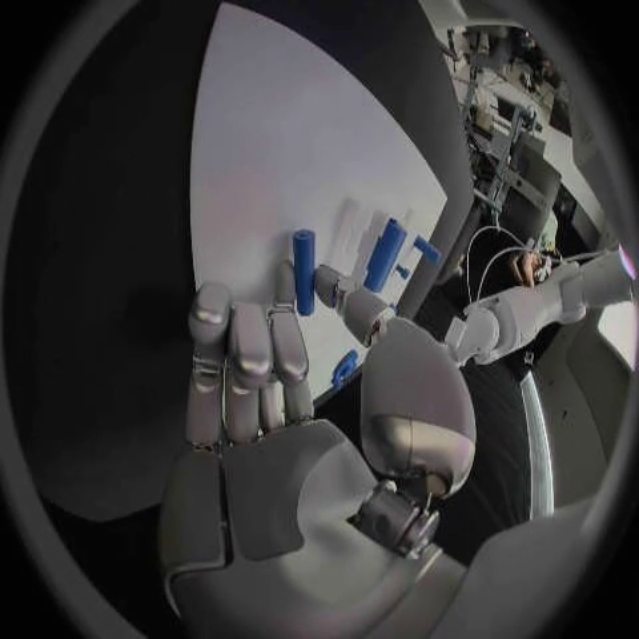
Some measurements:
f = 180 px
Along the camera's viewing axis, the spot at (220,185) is 7.5 cm out.
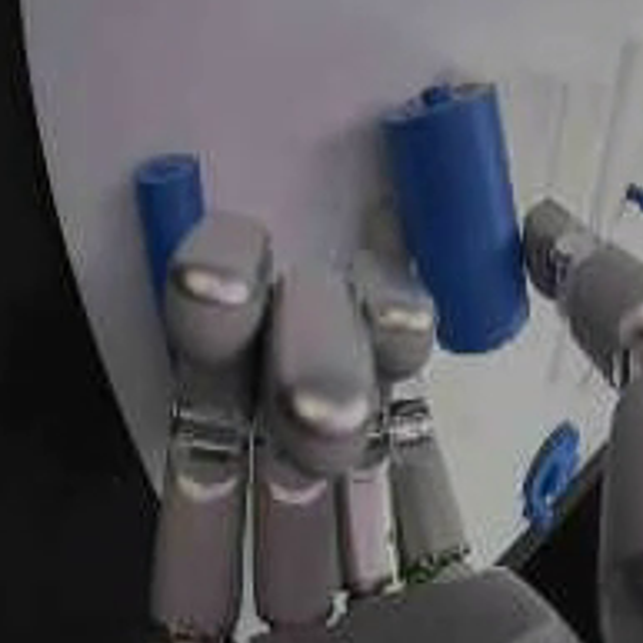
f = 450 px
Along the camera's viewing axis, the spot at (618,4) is 14.6 cm out.
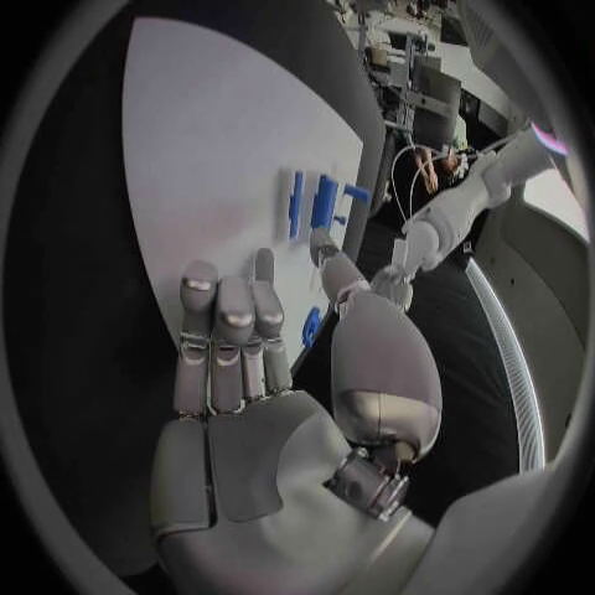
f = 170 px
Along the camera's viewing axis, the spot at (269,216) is 13.4 cm out.
